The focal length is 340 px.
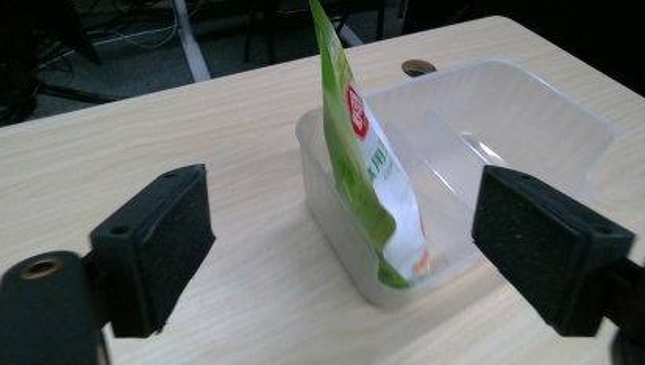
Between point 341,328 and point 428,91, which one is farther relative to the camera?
point 428,91

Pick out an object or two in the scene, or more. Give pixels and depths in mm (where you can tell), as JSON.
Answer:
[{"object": "tub", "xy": [536, 105], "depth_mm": 312}, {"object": "pouch", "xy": [361, 155]}]

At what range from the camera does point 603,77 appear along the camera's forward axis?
47.8 centimetres

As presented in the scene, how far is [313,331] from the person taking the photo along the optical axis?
24.8cm

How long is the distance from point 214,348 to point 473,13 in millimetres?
1425

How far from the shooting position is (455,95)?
1.095ft

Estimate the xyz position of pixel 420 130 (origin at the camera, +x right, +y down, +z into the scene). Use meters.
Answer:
(0.098, -0.052, 0.340)

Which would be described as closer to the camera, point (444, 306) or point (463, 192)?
point (444, 306)

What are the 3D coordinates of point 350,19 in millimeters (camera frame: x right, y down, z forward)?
(148, -861, 1784)

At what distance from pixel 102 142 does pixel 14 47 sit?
1493mm

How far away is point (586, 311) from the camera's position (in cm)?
7.1

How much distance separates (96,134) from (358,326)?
32.9 centimetres

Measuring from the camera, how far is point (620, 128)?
1.347ft

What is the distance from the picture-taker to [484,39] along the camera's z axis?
530 millimetres

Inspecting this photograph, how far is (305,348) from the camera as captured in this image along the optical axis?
0.790 ft

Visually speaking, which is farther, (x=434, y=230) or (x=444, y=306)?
(x=434, y=230)

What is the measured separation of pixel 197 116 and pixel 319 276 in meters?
0.23

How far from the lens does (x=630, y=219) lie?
32.9 centimetres
